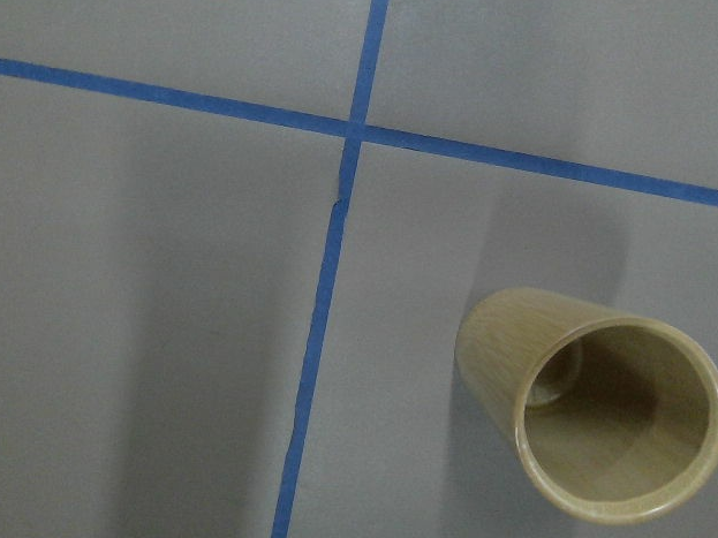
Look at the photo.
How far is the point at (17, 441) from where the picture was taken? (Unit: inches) 13.4 inches
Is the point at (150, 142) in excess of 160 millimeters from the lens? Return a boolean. True
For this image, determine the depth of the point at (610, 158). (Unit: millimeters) 327 millimeters
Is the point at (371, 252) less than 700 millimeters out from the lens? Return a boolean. True
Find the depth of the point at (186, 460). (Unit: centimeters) 34.1 centimeters
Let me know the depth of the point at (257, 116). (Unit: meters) 0.327 meters
